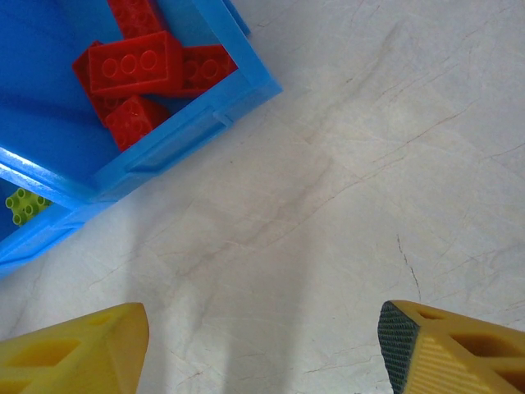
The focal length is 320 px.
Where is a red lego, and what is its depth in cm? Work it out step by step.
Location: (139, 115)
Edges: (112, 135), (156, 102)
Size in pixels = √((156 - 112)² + (135 - 102)²) = 55 px
Physical size ≈ 4.0 cm
Distance = focal length × physical size / size in pixels = 320 × 4.0 / 55 = 23.3 cm
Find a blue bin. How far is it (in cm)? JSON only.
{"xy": [59, 153], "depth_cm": 20.6}
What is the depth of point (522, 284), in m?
0.192
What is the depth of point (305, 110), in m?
0.230
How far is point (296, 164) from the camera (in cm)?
23.3
